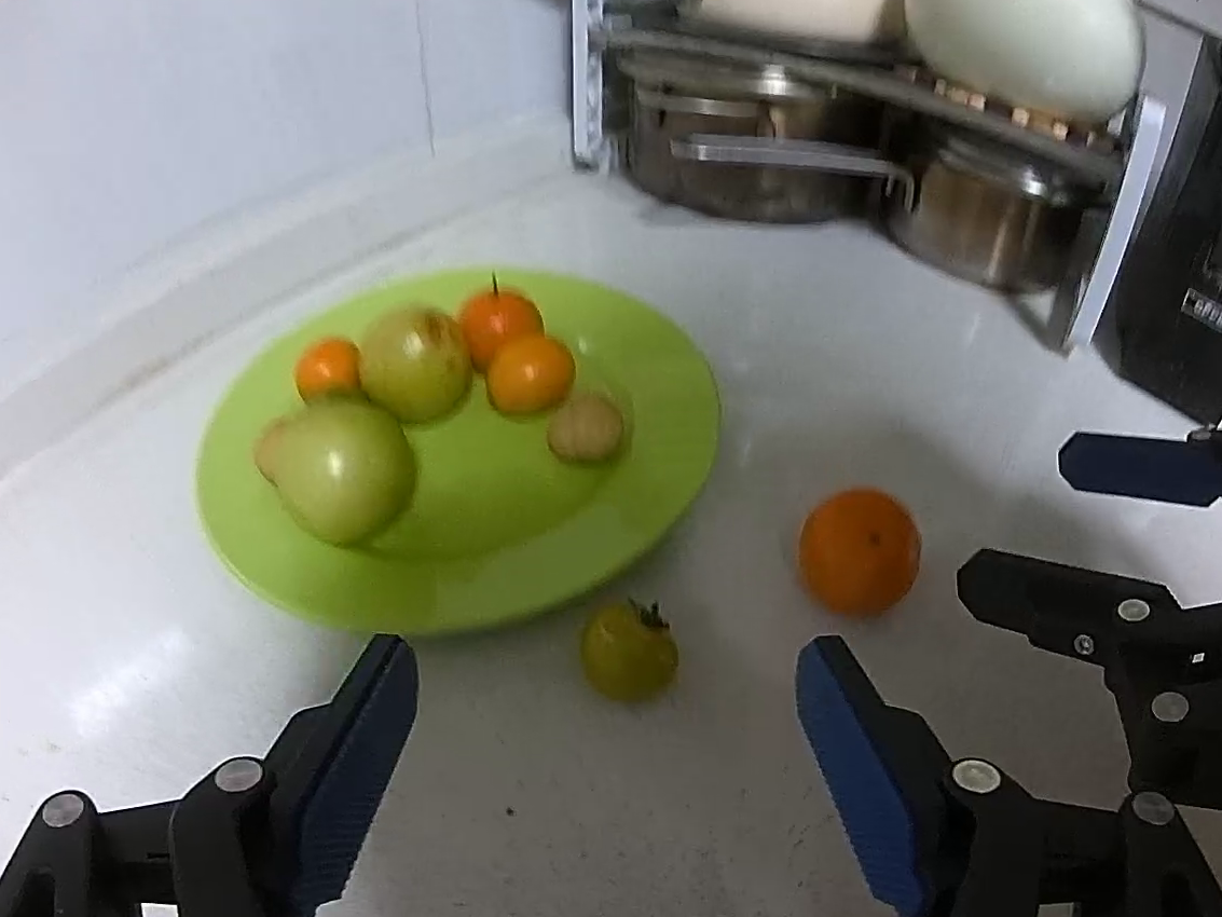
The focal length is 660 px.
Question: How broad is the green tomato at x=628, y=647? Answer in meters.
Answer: About 0.027 meters.

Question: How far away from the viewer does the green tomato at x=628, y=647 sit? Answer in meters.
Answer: About 0.182 meters.

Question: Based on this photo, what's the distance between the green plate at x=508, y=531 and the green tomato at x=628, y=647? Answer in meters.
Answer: About 0.072 meters.

